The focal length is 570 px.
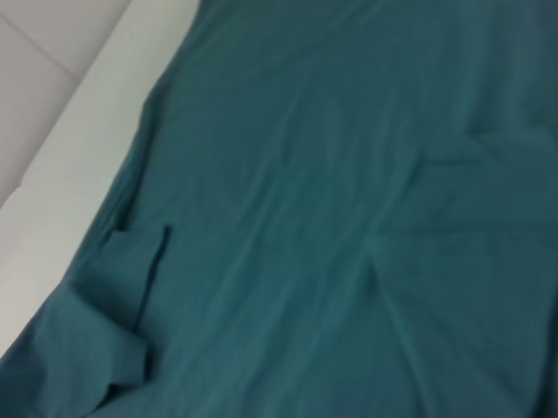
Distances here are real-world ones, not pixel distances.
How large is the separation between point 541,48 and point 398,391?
0.205 m

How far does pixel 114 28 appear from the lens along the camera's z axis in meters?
1.063

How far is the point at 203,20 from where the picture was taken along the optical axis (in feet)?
2.375

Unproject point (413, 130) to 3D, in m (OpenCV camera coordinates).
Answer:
(0.083, -0.048, 0.356)

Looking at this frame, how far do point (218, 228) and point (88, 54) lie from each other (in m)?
0.714

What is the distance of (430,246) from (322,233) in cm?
8.0

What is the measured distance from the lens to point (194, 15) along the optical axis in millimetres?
795

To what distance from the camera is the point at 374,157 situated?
367 mm

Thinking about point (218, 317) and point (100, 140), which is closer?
point (218, 317)

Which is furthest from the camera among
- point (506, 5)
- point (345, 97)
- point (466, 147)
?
point (345, 97)

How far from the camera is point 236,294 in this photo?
0.379 meters

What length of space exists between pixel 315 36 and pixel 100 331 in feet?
1.020

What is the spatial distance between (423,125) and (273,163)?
0.129m

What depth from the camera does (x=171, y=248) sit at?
0.468m

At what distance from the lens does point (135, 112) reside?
72.8cm

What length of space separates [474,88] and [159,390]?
0.896 ft

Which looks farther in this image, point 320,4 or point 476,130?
point 320,4

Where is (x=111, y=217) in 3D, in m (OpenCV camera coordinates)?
(-0.159, 0.008, 0.551)

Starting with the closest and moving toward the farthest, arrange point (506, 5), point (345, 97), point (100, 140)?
point (506, 5) → point (345, 97) → point (100, 140)

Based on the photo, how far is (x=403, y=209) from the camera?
323 mm

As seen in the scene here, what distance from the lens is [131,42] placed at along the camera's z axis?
92.6cm

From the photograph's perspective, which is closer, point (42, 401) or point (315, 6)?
point (42, 401)

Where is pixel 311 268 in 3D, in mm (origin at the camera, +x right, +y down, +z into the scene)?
(19, 36, 347)
